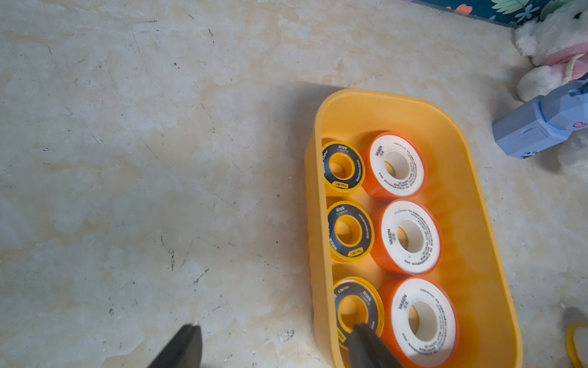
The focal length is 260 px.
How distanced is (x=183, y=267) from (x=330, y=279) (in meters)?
0.125

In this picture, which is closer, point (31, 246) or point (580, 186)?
point (31, 246)

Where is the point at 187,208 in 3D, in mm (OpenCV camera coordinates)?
(-98, 22, 234)

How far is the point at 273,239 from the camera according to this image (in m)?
0.247

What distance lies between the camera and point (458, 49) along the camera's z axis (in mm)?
430

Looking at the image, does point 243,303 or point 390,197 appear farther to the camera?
point 390,197

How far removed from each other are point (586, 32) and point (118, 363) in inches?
26.91

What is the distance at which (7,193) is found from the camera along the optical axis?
199 mm

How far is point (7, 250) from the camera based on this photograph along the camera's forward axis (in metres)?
0.187

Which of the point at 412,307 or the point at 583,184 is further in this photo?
the point at 583,184

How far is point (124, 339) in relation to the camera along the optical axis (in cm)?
19.0

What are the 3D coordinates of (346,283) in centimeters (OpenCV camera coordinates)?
(4.6, 8.3, 23.1)

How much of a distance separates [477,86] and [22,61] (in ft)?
1.864

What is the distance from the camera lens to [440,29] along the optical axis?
435 millimetres

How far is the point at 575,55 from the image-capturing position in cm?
40.6

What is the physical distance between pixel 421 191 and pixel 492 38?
0.367 meters

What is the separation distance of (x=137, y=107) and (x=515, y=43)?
61.1 centimetres

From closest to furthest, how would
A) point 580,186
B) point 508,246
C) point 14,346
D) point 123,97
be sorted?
point 14,346
point 123,97
point 508,246
point 580,186

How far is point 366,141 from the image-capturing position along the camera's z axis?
0.297m

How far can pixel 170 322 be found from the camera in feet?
0.663

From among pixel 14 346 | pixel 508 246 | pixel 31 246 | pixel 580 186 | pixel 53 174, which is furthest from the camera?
pixel 580 186

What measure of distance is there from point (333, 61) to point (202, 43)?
0.165 metres

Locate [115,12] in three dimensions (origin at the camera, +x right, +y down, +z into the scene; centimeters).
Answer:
(-19.9, -17.8, 28.1)
